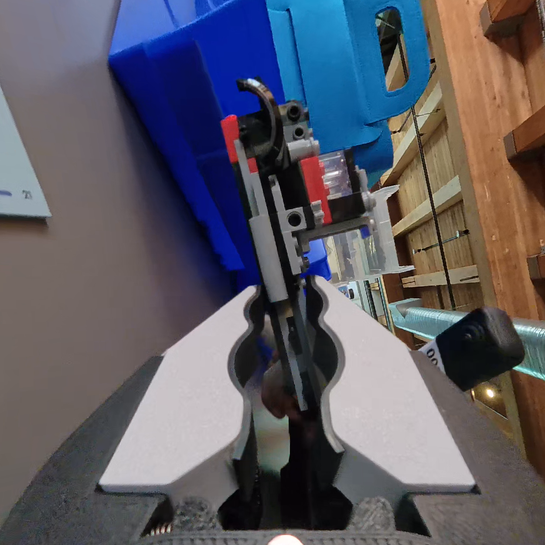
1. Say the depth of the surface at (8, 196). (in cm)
10.4 centimetres
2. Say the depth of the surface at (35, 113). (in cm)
13.1 centimetres
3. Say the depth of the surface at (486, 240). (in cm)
367.8 centimetres
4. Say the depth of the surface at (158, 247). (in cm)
20.7 centimetres
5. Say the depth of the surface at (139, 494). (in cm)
5.9 centimetres
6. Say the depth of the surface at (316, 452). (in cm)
21.6 centimetres
